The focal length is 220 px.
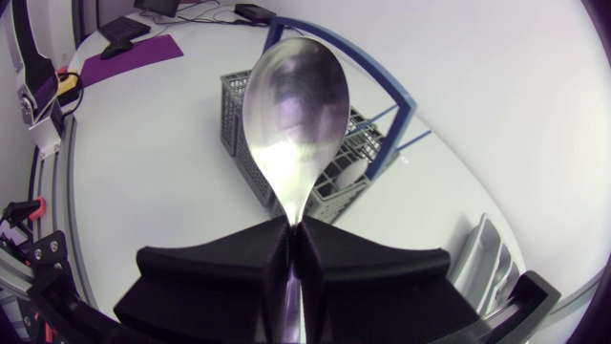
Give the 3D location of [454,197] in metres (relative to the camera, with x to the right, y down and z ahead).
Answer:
(0.388, 0.089, 0.425)

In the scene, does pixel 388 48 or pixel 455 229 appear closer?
pixel 455 229

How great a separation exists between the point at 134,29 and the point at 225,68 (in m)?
0.546

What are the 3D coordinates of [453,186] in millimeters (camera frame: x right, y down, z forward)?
(405, 66, 451)

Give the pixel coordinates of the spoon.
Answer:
[293,105]

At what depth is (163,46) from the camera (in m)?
0.538

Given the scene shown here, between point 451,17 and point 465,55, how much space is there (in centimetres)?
12.5

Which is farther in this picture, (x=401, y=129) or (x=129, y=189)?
(x=129, y=189)

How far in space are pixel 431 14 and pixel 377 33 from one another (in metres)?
0.220

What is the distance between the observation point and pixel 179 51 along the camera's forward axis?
1.747 feet

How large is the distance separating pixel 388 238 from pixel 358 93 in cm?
44.5

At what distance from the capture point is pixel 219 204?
0.278 m

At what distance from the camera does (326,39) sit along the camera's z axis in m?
0.192

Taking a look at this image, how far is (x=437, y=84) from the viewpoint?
550 mm

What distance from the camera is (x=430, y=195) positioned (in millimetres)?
403

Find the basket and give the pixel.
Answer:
(336, 203)

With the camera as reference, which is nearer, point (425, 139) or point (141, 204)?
point (141, 204)

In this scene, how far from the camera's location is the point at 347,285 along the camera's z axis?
3.7 centimetres

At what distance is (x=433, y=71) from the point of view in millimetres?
541
